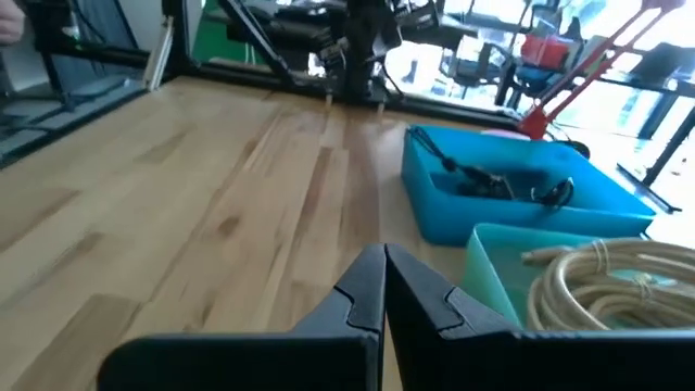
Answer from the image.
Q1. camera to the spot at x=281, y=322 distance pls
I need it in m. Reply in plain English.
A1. From where the picture was taken, the spot at x=281, y=322 is about 0.271 meters away.

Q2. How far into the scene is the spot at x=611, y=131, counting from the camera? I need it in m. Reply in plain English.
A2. The distance between the lens and the spot at x=611, y=131 is 3.443 meters.

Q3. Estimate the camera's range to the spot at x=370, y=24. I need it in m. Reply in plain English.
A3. In camera coordinates, the spot at x=370, y=24 has a depth of 0.491 meters.

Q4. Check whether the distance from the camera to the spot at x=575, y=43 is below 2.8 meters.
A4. Yes.

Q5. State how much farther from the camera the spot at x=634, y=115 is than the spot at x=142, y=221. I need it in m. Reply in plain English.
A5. Relative to the spot at x=142, y=221, the spot at x=634, y=115 is further back by 2.992 meters.

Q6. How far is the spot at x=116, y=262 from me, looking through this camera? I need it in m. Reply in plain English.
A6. Looking through the camera, the spot at x=116, y=262 is about 0.293 meters away.

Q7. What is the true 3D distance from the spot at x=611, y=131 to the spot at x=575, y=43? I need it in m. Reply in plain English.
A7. Taking depth into account, the spot at x=611, y=131 and the spot at x=575, y=43 are 1.739 meters apart.

